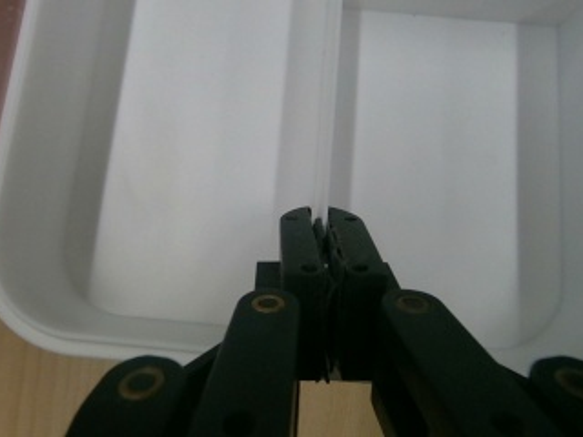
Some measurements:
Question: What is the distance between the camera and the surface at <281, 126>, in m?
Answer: around 0.222 meters

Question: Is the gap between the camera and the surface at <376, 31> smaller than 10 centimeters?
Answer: nope

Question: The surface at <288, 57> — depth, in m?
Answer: around 0.228 meters

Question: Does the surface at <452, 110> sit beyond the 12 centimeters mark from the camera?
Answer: yep

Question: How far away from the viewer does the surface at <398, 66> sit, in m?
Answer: around 0.230 meters

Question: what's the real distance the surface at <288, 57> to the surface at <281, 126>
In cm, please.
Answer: around 4.2 centimeters

